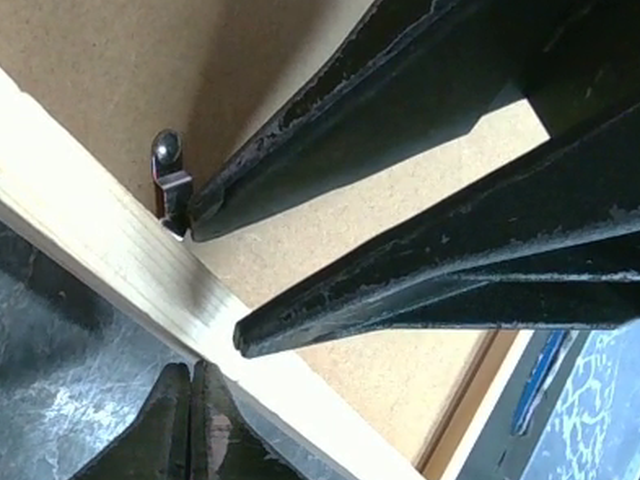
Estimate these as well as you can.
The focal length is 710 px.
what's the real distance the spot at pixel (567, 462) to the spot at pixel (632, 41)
43.2 cm.

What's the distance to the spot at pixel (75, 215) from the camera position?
10.6 cm.

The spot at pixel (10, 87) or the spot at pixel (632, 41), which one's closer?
The spot at pixel (10, 87).

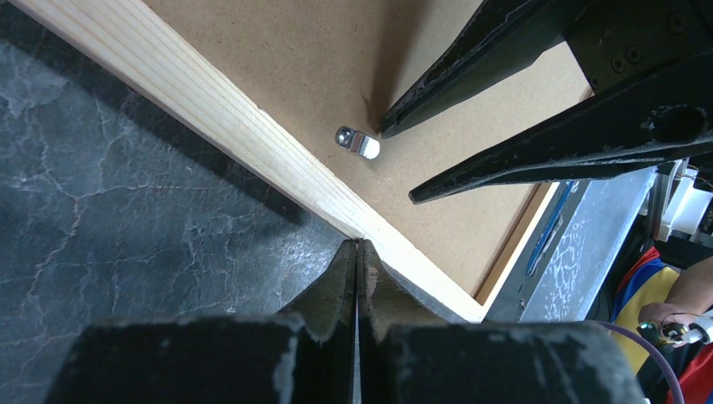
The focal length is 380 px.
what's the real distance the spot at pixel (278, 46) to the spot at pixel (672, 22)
10.5 cm.

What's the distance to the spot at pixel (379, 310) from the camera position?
8.0 cm.

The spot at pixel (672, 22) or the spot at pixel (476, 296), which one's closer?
The spot at pixel (672, 22).

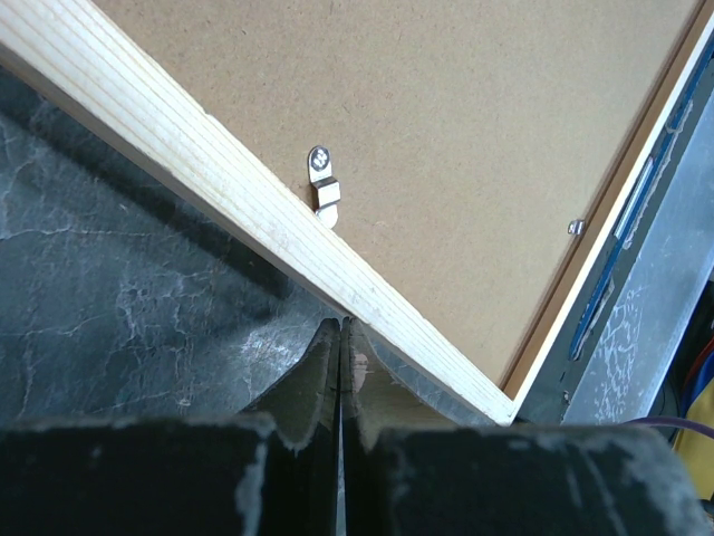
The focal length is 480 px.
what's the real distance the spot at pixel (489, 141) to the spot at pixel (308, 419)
15.0 cm.

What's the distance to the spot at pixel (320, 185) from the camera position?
13.5 cm.

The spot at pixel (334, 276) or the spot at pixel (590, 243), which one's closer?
The spot at pixel (334, 276).

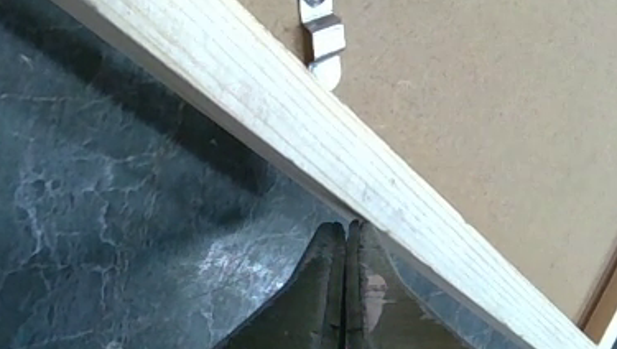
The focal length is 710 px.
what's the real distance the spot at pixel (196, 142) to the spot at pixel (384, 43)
4.7 cm.

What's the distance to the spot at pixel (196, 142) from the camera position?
13.5 cm.

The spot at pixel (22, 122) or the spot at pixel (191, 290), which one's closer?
The spot at pixel (22, 122).

